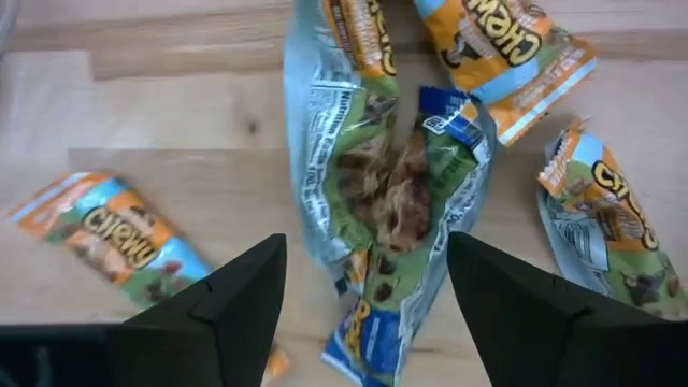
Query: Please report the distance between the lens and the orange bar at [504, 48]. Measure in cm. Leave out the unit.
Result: 11.2
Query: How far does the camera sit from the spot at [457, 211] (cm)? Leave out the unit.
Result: 12.8
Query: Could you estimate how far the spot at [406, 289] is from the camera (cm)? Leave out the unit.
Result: 13.3
